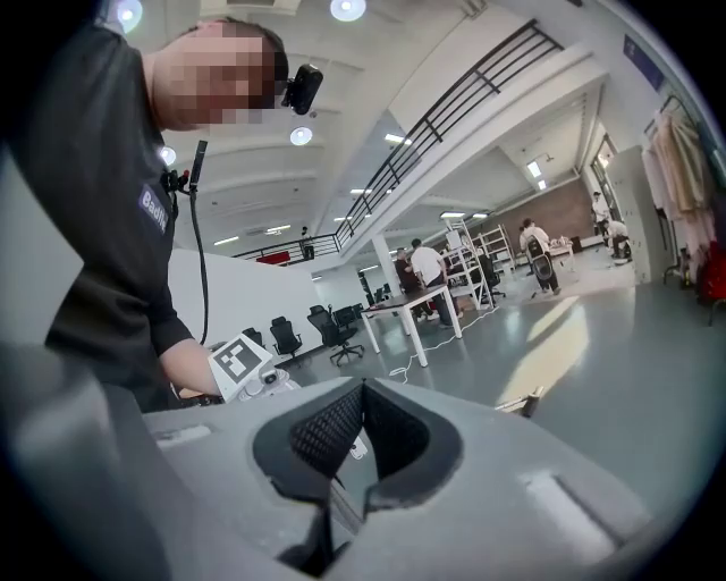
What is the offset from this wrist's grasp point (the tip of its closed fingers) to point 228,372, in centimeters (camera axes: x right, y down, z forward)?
(-19.1, 6.5, 8.8)

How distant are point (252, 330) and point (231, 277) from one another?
4.344ft

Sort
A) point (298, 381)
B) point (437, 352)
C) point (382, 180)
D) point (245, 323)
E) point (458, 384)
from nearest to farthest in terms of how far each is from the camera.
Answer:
point (458, 384) → point (437, 352) → point (298, 381) → point (245, 323) → point (382, 180)

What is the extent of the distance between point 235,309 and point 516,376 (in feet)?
15.226

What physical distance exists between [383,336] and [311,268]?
3633 millimetres

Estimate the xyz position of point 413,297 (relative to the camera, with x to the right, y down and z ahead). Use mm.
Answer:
(572, 74, 1991)

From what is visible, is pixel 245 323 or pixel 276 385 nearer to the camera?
pixel 276 385

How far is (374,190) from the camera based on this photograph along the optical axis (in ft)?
14.042

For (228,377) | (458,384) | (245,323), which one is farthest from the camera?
(245,323)

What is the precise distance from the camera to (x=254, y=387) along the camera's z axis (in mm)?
203

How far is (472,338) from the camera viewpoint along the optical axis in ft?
5.999

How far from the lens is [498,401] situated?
2.724ft

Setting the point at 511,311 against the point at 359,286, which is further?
the point at 359,286

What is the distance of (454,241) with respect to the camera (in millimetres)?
2637

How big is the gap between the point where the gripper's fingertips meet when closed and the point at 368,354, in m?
2.781

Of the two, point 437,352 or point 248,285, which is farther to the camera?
point 248,285

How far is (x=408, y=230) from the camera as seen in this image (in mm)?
5172

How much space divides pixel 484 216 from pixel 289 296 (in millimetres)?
6941

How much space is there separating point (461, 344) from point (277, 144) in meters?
6.456

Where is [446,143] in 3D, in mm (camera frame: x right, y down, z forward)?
(1220, -2237, 1952)

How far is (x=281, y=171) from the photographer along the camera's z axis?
196.01 inches

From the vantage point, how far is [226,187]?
13.745 ft

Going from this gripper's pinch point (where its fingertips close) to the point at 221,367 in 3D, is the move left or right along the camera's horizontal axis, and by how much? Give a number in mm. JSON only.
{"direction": "left", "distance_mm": 206}

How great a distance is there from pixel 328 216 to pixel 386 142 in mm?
4171

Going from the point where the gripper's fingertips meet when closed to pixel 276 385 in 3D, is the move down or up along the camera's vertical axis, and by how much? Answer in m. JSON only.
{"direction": "down", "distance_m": 0.090}

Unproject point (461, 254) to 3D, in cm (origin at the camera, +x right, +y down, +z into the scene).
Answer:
(160.8, -62.2, 262.3)

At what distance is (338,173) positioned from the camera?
4740 millimetres
